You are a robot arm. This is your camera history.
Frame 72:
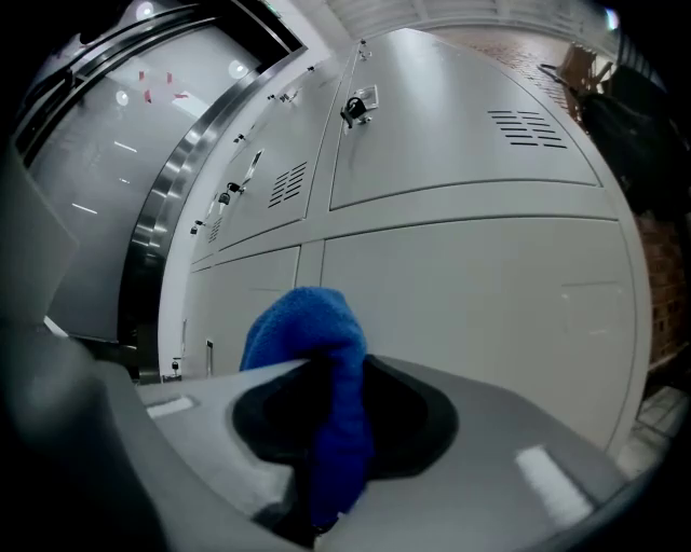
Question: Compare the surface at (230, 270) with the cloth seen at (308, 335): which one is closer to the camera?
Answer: The cloth seen at (308, 335)

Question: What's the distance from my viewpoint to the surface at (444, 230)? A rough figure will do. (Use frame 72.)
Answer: 10 cm

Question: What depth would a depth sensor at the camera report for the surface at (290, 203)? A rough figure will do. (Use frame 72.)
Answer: 19 cm

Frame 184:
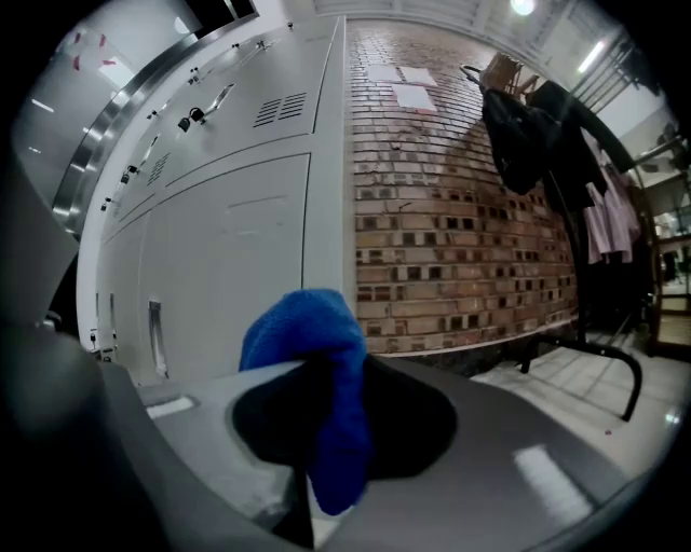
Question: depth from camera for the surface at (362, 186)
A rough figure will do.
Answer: 59 cm

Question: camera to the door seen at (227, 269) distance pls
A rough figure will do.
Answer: 13 cm

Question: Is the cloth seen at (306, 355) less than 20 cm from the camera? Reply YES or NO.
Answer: YES

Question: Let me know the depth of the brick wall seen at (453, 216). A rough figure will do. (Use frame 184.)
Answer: 55 cm

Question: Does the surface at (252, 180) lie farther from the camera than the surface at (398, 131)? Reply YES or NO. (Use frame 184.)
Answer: NO

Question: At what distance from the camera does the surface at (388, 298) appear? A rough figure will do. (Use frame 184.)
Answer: 54 cm

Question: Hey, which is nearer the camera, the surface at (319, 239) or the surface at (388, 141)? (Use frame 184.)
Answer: The surface at (319, 239)

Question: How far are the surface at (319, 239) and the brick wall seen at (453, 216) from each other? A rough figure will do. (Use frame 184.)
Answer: 64 cm

